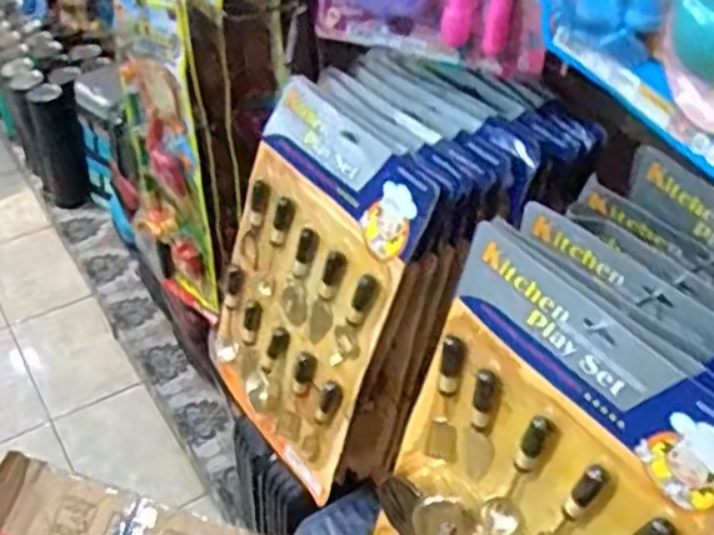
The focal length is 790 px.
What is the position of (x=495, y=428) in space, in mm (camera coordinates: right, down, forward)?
(124, 144, 719)

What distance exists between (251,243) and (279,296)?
96 millimetres

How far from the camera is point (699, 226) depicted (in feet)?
2.399

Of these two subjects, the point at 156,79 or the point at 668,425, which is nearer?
the point at 668,425

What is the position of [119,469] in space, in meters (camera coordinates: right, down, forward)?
(-0.591, 0.502, 1.941)

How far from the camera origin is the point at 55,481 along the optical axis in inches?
45.98

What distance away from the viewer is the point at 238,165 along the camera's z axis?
1.329 meters

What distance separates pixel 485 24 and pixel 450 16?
0.109ft

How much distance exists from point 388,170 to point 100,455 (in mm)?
1465

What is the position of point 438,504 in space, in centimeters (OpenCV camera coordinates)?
(7.9, 23.2, 78.2)

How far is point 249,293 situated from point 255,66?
43.1 cm

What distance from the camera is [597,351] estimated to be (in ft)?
2.038

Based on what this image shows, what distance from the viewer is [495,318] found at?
2.295ft

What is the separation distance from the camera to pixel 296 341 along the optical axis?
0.935 metres

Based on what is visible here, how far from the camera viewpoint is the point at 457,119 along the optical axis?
0.840 m

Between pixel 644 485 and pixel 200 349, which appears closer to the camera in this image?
pixel 644 485

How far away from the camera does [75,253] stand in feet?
8.259

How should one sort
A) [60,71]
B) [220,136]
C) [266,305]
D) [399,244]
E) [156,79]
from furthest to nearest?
[60,71]
[220,136]
[156,79]
[266,305]
[399,244]

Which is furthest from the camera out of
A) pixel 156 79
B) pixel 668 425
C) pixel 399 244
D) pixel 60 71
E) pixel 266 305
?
pixel 60 71

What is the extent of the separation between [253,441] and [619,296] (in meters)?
0.885

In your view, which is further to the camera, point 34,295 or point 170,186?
point 34,295

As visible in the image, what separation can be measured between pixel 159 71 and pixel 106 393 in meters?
1.195

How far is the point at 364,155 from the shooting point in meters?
0.835
